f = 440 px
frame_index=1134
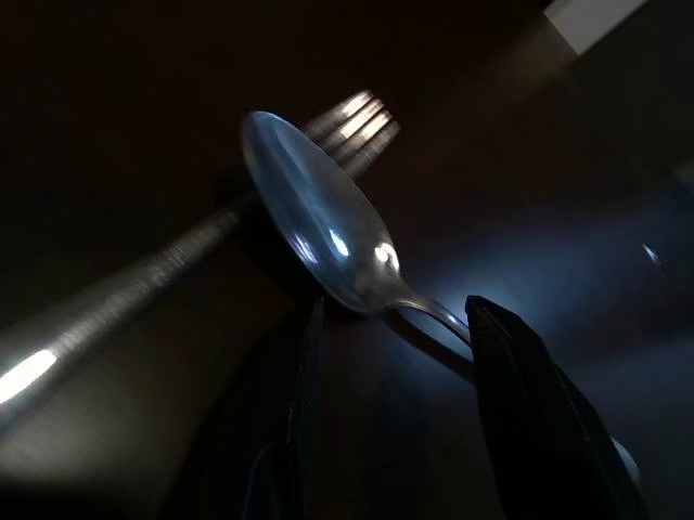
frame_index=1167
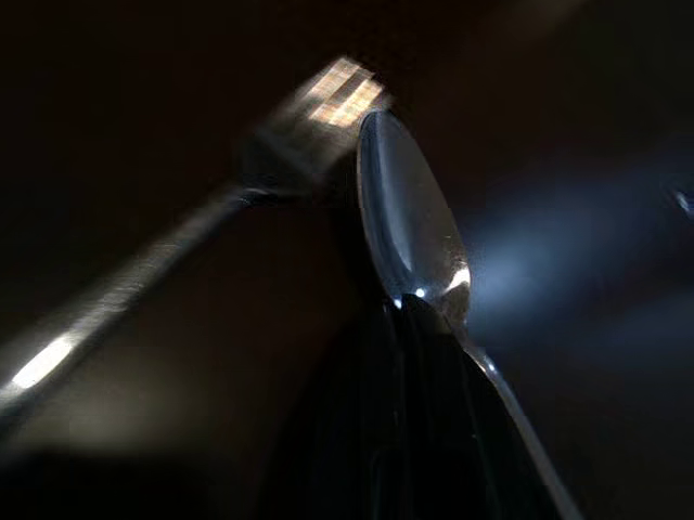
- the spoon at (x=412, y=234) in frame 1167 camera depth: 121 mm
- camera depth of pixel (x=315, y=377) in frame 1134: 88 mm
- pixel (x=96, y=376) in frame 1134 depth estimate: 81 mm
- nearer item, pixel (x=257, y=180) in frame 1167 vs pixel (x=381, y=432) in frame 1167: pixel (x=381, y=432) in frame 1167
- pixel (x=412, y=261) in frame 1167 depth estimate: 119 mm
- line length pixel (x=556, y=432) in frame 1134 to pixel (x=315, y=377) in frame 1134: 44 mm
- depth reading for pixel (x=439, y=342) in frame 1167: 86 mm
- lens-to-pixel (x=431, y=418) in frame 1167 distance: 71 mm
